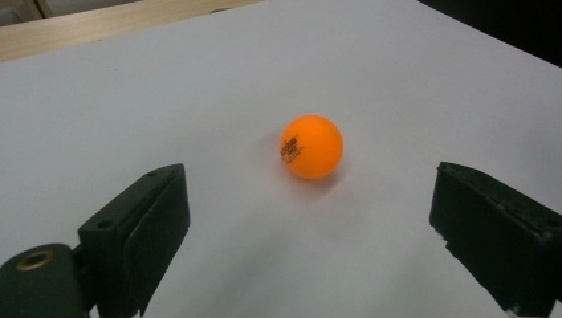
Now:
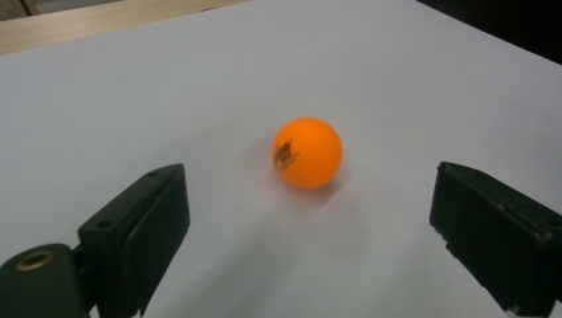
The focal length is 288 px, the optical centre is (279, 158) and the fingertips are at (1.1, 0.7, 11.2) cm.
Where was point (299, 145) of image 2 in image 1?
[304, 141]
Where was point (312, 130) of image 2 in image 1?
[316, 127]
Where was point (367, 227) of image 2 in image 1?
[365, 214]
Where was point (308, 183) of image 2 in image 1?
[311, 174]
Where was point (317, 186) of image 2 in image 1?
[320, 177]
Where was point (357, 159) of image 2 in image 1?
[356, 153]
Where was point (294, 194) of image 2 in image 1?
[299, 184]
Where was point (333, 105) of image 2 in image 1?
[336, 103]
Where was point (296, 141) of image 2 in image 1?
[301, 136]
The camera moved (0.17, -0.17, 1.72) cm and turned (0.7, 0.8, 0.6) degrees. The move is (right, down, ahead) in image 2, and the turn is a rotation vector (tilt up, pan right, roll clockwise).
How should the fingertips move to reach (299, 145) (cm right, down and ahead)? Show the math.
Same point in image 1: (304, 141)
Lens distortion: small
With the camera's turn undone = (304, 141) rotated by (-0.7, -0.8, -0.6) degrees = (300, 144)
Parallax in x = 300 - 299 = 1 px, too small to triangulate
Depth ≈ 14.6 cm
Right of the camera = (x - centre x) × depth / focal length = (299 - 279) × 14.6 / 288 = 1.0 cm
Down from the camera = (y - centre y) × depth / focal length = (145 - 158) × 14.6 / 288 = -0.7 cm
Offset = (right, down, depth) - fingertips = (1.0, -0.7, 14.6) - (1.1, 0.7, 11.2) = (-0.1, -1.4, 3.4) cm
Between the fingers? no
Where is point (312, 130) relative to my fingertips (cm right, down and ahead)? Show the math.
Same point in image 1: (316, 127)
Lens distortion: small
With the camera's turn undone = (316, 127) rotated by (-0.7, -0.8, -0.6) degrees = (312, 130)
Parallax in x = 312 - 312 = 0 px, too small to triangulate
Depth ≈ 14.9 cm
Right of the camera = (x - centre x) × depth / focal length = (312 - 279) × 14.9 / 288 = 1.7 cm
Down from the camera = (y - centre y) × depth / focal length = (130 - 158) × 14.9 / 288 = -1.4 cm
Offset = (right, down, depth) - fingertips = (1.7, -1.4, 14.9) - (1.1, 0.7, 11.2) = (0.6, -2.1, 3.7) cm
Between the fingers? no
